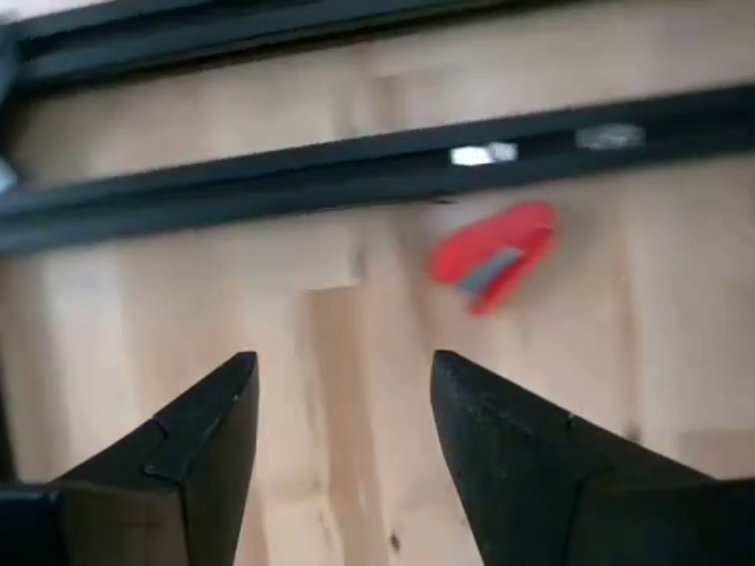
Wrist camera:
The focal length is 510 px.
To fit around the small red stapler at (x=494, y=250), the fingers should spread 2 centimetres.
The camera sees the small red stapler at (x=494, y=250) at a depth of 16 centimetres.
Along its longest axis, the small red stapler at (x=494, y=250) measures 4 centimetres.
